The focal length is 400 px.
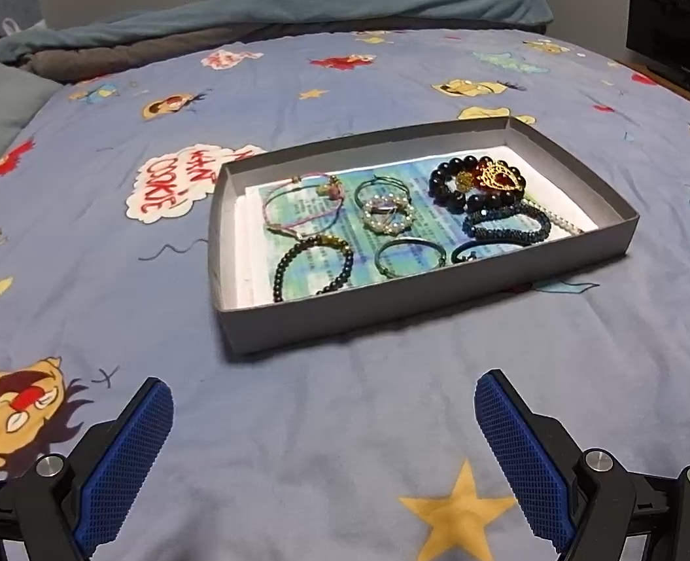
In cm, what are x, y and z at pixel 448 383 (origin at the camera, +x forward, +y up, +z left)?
(19.7, -5.3, -5.3)

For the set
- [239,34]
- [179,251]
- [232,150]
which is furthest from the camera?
[239,34]

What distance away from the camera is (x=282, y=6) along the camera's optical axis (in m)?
0.939

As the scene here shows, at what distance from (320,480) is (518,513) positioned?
0.301 ft

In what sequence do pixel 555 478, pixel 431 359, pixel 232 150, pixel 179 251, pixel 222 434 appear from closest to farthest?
1. pixel 555 478
2. pixel 222 434
3. pixel 431 359
4. pixel 179 251
5. pixel 232 150

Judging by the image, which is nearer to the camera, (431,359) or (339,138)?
(431,359)

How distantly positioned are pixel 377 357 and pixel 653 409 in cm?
15.9

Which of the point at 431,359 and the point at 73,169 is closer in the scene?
the point at 431,359

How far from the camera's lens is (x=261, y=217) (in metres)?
0.323

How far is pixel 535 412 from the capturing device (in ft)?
0.584

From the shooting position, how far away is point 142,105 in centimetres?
60.8

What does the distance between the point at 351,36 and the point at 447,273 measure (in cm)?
94.3

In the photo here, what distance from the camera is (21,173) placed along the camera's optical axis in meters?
0.427

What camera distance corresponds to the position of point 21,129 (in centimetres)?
60.1

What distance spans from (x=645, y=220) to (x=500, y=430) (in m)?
0.307

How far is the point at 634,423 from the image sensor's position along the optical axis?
0.159 m

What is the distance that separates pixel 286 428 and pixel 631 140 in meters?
0.527

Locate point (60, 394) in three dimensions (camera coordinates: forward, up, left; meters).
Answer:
(0.191, -0.070, 0.169)

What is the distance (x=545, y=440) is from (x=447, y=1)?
128.0 centimetres

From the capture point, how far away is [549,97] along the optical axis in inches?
20.58

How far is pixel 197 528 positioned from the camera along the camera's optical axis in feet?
0.469

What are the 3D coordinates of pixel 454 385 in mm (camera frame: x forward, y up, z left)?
(196, -53, -56)

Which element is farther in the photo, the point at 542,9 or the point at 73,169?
the point at 542,9
